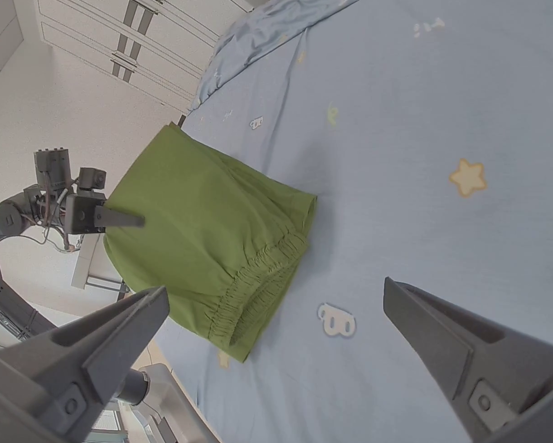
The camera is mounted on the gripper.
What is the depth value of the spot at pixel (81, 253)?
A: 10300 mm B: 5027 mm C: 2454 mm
C
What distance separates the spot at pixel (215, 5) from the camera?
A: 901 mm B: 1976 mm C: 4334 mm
A
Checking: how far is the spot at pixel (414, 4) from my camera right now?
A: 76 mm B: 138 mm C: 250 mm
C
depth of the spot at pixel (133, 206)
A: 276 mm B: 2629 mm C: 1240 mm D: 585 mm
A
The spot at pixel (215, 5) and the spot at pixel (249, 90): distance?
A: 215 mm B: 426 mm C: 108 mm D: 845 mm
D
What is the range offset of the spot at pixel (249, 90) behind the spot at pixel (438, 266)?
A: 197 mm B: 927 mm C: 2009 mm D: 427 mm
D
